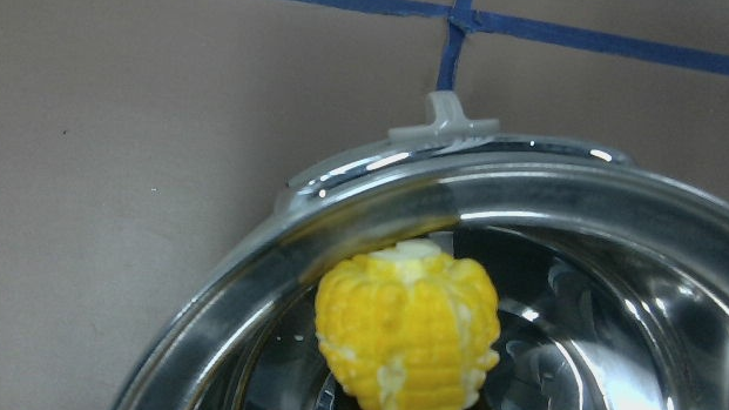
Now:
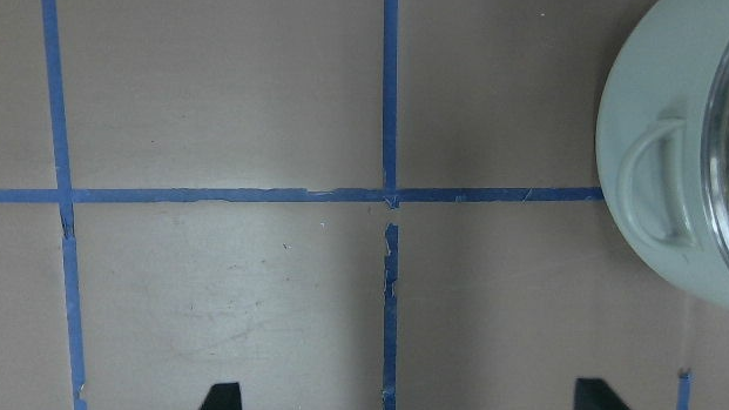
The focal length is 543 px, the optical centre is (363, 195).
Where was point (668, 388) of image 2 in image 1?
out of view
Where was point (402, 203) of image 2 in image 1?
out of view
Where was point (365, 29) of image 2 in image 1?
out of view
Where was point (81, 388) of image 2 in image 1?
out of view
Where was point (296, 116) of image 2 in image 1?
out of view
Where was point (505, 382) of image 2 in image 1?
out of view
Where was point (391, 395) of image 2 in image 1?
out of view
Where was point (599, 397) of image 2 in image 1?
on the gripper
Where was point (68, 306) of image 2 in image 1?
out of view
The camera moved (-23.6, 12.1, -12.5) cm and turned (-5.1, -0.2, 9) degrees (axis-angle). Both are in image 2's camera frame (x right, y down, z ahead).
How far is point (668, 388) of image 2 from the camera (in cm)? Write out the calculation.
Match in image 1: out of view, so can't triangulate
Depth ≈ 43.8 cm
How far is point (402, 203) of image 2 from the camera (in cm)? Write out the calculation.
Match in image 1: out of view, so can't triangulate
Depth ≈ 40.8 cm
